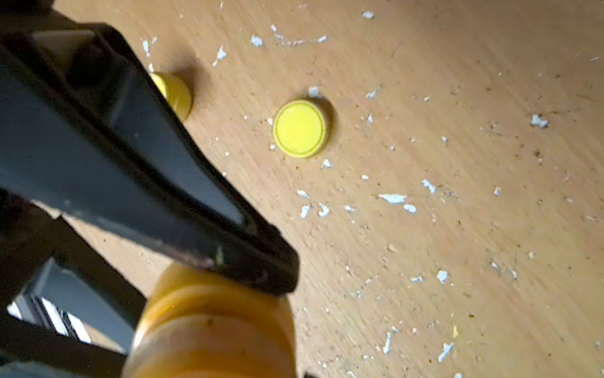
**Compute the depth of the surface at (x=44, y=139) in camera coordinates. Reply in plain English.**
In this image, the depth of the surface at (x=44, y=139) is roughly 0.085 metres.

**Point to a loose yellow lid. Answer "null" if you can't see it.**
(x=302, y=128)

